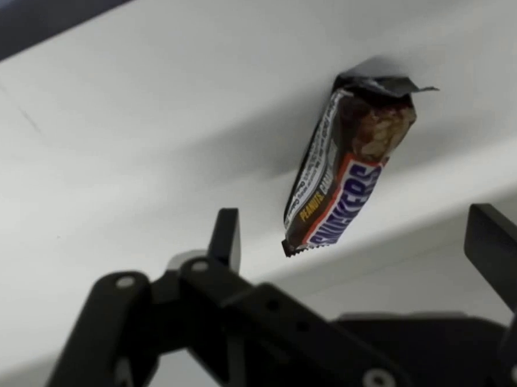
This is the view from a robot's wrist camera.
width of the brown packet in scene (centimetres) ... 3.6
the brown packet depth estimate (centimetres) ... 17.8
